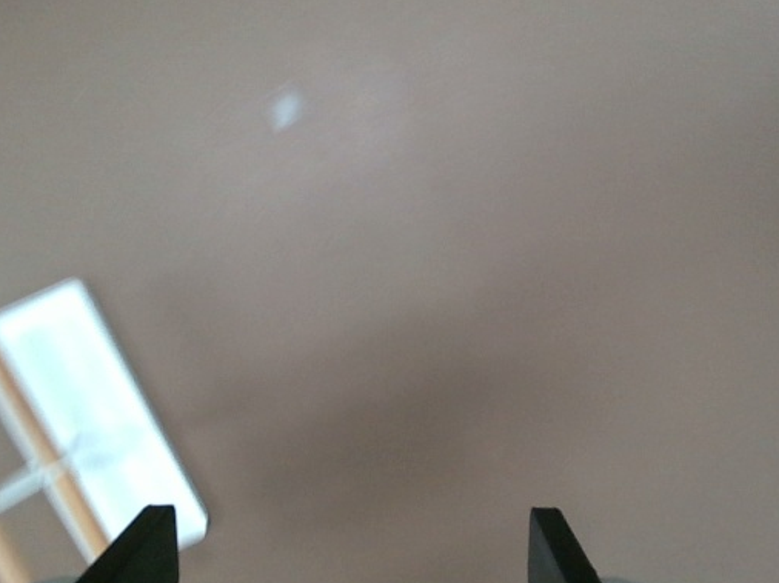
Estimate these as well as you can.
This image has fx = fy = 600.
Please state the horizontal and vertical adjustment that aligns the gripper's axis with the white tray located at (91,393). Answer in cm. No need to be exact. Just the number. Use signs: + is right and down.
(-24, 5)

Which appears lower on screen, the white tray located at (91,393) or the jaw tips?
the jaw tips

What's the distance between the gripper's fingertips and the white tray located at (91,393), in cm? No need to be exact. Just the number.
41

